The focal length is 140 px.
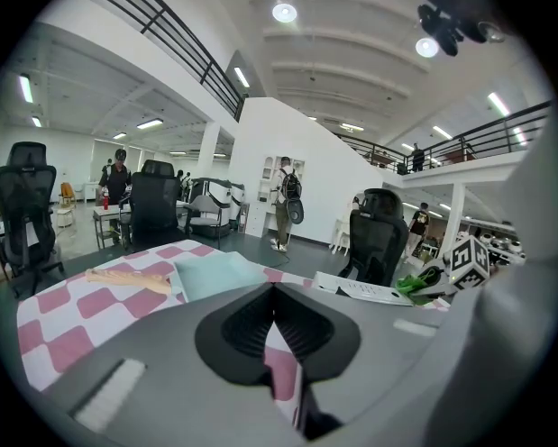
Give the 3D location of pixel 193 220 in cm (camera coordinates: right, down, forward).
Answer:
(-124.3, -3.8, 176.7)

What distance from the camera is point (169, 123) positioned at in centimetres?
259.6

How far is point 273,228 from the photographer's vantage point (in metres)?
3.506

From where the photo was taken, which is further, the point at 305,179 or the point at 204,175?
the point at 305,179

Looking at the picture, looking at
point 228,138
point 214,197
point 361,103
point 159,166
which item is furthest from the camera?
point 361,103

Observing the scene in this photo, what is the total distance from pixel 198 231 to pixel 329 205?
2865 millimetres

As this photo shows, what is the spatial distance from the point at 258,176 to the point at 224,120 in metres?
1.609

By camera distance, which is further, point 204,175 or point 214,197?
point 204,175

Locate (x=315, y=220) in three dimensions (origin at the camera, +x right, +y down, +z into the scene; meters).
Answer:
(0.898, -0.074, 3.239)

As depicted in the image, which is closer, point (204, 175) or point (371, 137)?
point (204, 175)

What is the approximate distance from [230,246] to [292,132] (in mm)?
2919

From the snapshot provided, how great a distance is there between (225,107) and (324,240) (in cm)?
433.0

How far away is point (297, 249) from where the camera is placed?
2.803 meters

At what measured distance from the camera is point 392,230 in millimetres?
572

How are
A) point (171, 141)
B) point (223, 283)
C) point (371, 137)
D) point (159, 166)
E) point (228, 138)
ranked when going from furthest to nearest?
1. point (371, 137)
2. point (171, 141)
3. point (228, 138)
4. point (159, 166)
5. point (223, 283)

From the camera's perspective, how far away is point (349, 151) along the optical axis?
111.25 inches

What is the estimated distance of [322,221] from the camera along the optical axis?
3.233 m

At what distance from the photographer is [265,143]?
3031 mm

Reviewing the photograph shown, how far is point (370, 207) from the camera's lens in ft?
2.386

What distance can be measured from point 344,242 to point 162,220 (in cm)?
340.9

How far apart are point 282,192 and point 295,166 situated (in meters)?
1.092

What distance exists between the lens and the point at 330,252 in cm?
296.4

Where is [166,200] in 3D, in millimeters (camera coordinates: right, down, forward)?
(-1168, -230, 1144)
